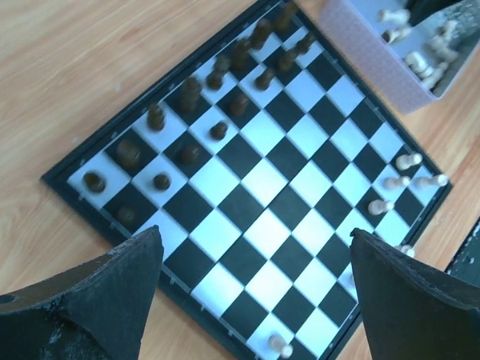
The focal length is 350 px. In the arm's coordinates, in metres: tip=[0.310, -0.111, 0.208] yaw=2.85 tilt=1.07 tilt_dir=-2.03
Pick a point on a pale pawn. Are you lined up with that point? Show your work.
Pale pawn: at (278, 344)
Going straight down, the gripper lands at: (202, 242)
Error right in the picture ≈ 0.072 m
Error up in the picture ≈ -0.092 m
Picture right, in the arm's axes = (cos(yaw), sin(yaw)) = (cos(2.85), sin(2.85)) = (-0.958, 0.287)
Picture up, in the arm's axes = (-sin(yaw), cos(yaw)) = (-0.287, -0.958)
Move = error right × picture right + error up × picture up = 0.072 × (-0.958, 0.287) + (-0.092) × (-0.287, -0.958) = (-0.043, 0.109) m
New position = tip + move = (0.310, -0.111) + (-0.043, 0.109) = (0.267, -0.002) m
Length of the move = √((-0.043)² + 0.109²) = 0.117 m
Lined up (within 0.02 m)? 0.117 ≥ 0.02, so no
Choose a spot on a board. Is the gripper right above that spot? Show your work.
Board: at (257, 212)
Going straight down, the gripper lands at: (202, 242)
Error right in the picture ≈ 0.052 m
Error up in the picture ≈ 0.030 m
Picture right, in the arm's axes = (cos(yaw), sin(yaw)) = (cos(2.85), sin(2.85)) = (-0.958, 0.287)
Picture up, in the arm's axes = (-sin(yaw), cos(yaw)) = (-0.287, -0.958)
Move = error right × picture right + error up × picture up = 0.052 × (-0.958, 0.287) + 0.030 × (-0.287, -0.958) = (-0.058, -0.014) m
New position = tip + move = (0.310, -0.111) + (-0.058, -0.014) = (0.252, -0.125) m
Length of the move = √((-0.058)² + (-0.014)²) = 0.060 m
Lined up (within 0.02 m)? 0.060 ≥ 0.02, so no
